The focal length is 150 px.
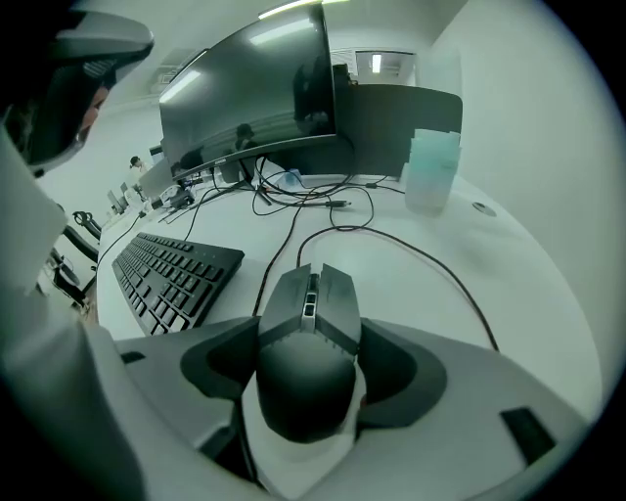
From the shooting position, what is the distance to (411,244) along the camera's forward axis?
168mm

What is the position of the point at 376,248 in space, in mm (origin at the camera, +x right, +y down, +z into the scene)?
(78, 0, 171)

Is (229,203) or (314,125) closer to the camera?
(314,125)

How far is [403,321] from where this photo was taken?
10.2cm

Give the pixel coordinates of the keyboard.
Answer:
(172, 270)

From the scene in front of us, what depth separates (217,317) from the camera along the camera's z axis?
12.3cm

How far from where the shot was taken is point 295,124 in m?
0.246

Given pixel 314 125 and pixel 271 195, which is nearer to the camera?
pixel 314 125

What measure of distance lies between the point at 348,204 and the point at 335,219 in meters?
0.038

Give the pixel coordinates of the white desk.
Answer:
(508,285)

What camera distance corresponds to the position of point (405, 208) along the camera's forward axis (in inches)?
9.36

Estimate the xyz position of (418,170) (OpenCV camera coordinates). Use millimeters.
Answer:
(161, -118, 181)

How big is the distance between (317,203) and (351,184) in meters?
0.141

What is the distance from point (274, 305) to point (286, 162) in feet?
1.489

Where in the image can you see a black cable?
[432,258]

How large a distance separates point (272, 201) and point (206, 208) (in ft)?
0.730

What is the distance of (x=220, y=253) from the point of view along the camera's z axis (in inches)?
5.93

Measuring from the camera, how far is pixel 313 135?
25.0cm

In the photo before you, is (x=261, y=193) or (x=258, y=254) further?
(x=261, y=193)

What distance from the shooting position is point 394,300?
4.64 inches
